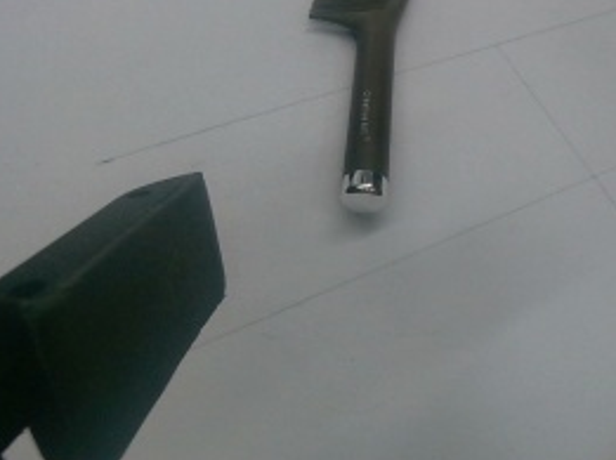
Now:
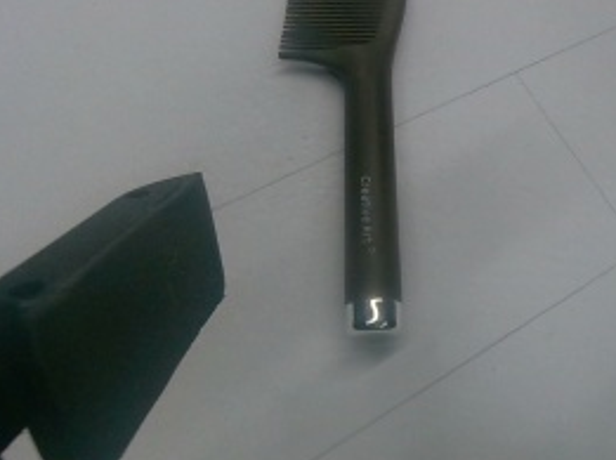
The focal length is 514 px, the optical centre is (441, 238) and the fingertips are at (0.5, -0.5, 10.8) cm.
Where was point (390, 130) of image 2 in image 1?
[390, 73]
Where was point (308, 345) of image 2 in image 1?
[310, 218]
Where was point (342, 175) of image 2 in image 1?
[349, 103]
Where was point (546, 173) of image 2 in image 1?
[517, 116]
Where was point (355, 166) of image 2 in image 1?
[359, 89]
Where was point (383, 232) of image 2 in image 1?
[378, 129]
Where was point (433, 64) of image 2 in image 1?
[430, 34]
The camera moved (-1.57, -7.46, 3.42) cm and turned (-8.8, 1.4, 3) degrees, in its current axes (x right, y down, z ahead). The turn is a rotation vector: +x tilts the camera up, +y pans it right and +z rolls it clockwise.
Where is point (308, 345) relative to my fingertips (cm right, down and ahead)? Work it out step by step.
Match in image 1: (310, 218)
Lens distortion: small
With the camera's turn undone = (310, 218) rotated by (8.8, -1.4, -3) degrees = (291, 145)
Disparity in y = 145 − 345 = -200 px
Pixels from centre = 145 − 238 = -93 px
Depth = (focal length × move down − pixels from centre × move ahead) ÷ disparity = (514 × (-7.46) − (-93) × 3.42) ÷ (-200) = (-3834.44 − (-318.06)) ÷ (-200) = -3516.38 ÷ (-200) = 17.6 cm
Right of the camera = (x − centre x) × depth ÷ focal length = (308 − 441) × 17.6 ÷ 514 = -4.6 cm
Down from the camera = (y − centre y) × depth ÷ focal length = (345 − 238) × 17.6 ÷ 514 = 3.7 cm
Offset = (right, down, depth) − fingertips = (-4.6, 3.7, 17.6) − (0.5, -0.5, 10.8) = (-5.1, 4.2, 6.8) cm
Between the fingers? no
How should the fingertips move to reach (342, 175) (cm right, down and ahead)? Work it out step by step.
Match in image 1: (349, 103)
Lens distortion: small
With the camera's turn undone = (349, 103) rotated by (8.8, -1.4, -3) degrees = (321, 19)
Disparity in y = 19 − 175 = -156 px
Pixels from centre = 19 − 238 = -219 px
Depth = (focal length × move down − pixels from centre × move ahead) ÷ disparity = (514 × (-7.46) − (-219) × 3.42) ÷ (-156) = (-3834.44 − (-748.98)) ÷ (-156) = -3085.46 ÷ (-156) = 19.8 cm
Right of the camera = (x − centre x) × depth ÷ focal length = (342 − 441) × 19.8 ÷ 514 = -3.8 cm
Down from the camera = (y − centre y) × depth ÷ focal length = (175 − 238) × 19.8 ÷ 514 = -2.4 cm
Offset = (right, down, depth) − fingertips = (-3.8, -2.4, 19.8) − (0.5, -0.5, 10.8) = (-4.3, -1.9, 9.0) cm
Between the fingers? no
